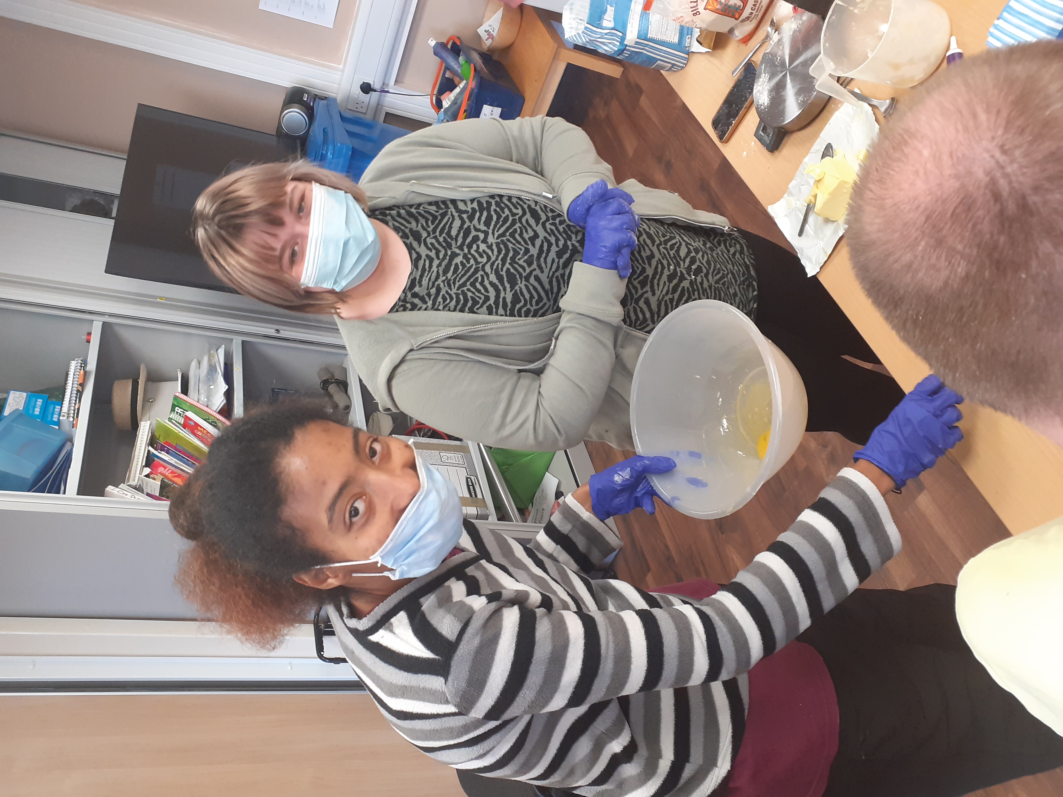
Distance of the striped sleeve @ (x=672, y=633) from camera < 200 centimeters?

yes

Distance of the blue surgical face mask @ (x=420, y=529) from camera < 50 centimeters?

no

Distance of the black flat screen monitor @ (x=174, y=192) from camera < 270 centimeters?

yes

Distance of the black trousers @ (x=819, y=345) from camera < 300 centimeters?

yes

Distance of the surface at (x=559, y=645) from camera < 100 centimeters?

yes

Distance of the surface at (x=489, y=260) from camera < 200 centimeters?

yes

